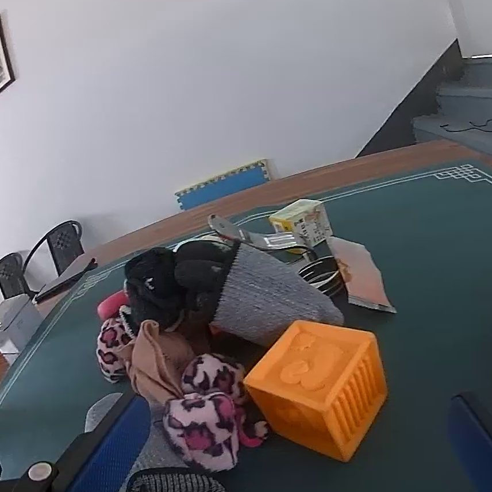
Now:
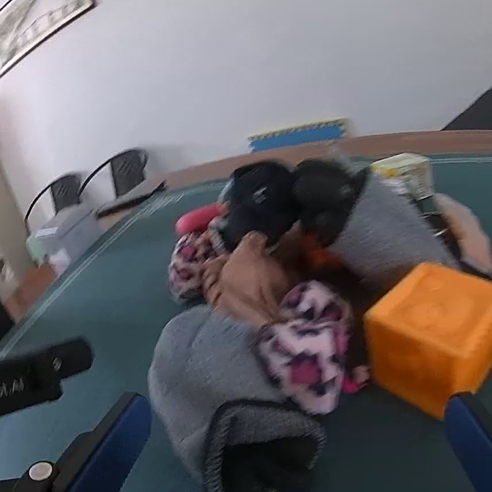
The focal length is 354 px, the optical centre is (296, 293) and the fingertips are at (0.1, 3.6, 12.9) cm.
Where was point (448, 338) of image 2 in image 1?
[314, 392]
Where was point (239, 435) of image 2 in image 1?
out of view
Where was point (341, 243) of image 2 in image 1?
[220, 318]
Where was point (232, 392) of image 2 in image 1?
[141, 464]
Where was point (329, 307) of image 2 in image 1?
[219, 376]
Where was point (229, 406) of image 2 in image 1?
[136, 476]
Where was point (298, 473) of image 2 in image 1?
out of view
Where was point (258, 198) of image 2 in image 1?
[148, 287]
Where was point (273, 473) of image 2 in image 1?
out of view
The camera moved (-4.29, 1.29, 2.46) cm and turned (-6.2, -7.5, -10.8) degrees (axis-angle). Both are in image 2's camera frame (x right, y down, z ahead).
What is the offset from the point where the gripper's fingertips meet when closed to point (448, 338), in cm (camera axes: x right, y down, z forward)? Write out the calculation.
Match in image 1: (314, 392)
Lens distortion: too large to triangulate
Estimated depth ≈ 14.0 cm
Right of the camera ≈ 6.5 cm
Down from the camera ≈ 1.9 cm
Offset = (right, down, depth) - fingertips = (6.5, 1.9, 14.0) - (0.1, 3.6, 12.9) = (6.4, -1.7, 1.1) cm
Between the fingers? no
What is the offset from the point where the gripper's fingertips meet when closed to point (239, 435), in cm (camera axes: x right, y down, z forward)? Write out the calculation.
Match in image 1: out of view, so can't triangulate
Estimated depth ≈ 13.4 cm
Right of the camera ≈ -2.3 cm
Down from the camera ≈ 5.8 cm
Offset = (right, down, depth) - fingertips = (-2.3, 5.8, 13.4) - (0.1, 3.6, 12.9) = (-2.4, 2.2, 0.5) cm
Between the fingers? no
